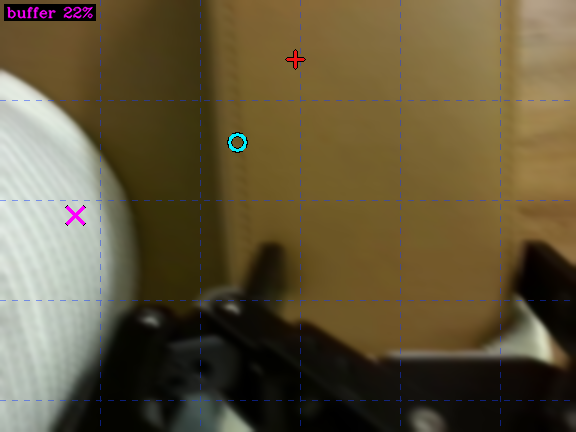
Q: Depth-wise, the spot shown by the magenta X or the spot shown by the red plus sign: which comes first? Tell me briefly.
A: Pretty sure it's the spot shown by the red plus sign.
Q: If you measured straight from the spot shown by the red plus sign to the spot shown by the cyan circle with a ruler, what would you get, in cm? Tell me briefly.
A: They're about 3.4 centimetres apart.
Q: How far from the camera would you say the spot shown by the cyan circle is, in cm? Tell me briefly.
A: 15.5 centimetres or so.
